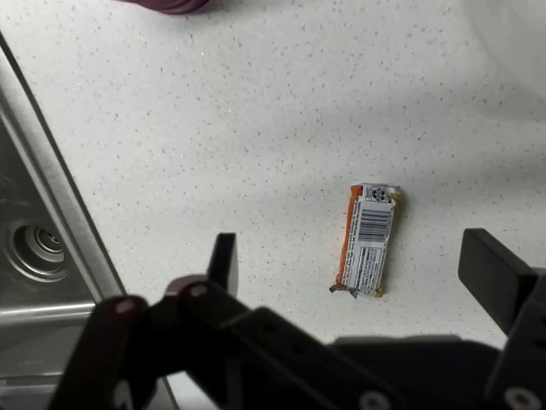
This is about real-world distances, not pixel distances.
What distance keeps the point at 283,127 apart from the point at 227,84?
0.06 metres

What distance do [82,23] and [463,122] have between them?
330 mm

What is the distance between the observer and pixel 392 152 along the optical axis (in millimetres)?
363

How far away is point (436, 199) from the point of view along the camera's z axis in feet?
1.24

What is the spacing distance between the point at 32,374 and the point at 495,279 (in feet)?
2.28

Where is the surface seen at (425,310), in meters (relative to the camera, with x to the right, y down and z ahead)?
(0.159, 0.110, 0.436)

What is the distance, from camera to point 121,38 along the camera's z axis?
0.35m

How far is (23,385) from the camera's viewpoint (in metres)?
0.62

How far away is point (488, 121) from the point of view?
341mm

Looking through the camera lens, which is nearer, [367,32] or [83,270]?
[367,32]

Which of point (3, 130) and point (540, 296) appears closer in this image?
point (540, 296)

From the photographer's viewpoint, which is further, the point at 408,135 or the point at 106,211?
the point at 106,211

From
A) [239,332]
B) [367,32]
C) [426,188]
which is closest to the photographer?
[239,332]

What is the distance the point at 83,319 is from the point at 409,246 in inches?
20.66

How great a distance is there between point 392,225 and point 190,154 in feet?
0.67

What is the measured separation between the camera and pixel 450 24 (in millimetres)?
312

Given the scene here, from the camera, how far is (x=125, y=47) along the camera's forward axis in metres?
0.35

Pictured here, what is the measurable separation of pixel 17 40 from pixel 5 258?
1.412 ft

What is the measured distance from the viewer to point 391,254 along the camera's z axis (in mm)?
411

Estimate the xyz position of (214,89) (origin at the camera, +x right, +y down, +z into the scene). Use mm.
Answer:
(-51, -101, 359)

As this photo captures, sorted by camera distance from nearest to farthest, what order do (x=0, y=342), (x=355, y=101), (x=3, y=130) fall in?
(x=355, y=101)
(x=3, y=130)
(x=0, y=342)

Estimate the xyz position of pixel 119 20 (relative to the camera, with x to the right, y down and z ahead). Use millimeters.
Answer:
(-128, -154, 344)

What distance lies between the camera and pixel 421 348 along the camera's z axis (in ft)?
0.30
